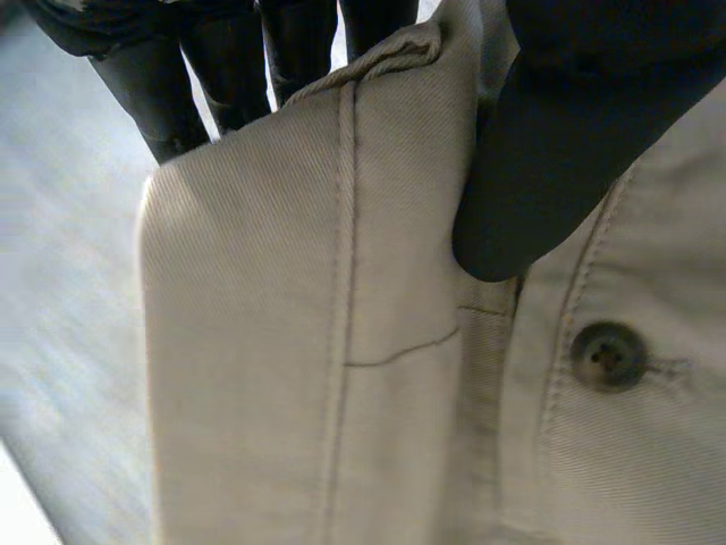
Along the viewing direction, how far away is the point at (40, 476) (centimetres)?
Approximately 63 centimetres
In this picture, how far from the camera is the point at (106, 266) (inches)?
Approximately 28 inches
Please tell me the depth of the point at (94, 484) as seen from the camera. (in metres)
Approximately 0.61 metres
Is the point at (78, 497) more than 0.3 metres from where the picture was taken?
Yes
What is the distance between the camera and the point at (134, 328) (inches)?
Approximately 27 inches
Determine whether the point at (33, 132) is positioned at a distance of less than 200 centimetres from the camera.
Yes
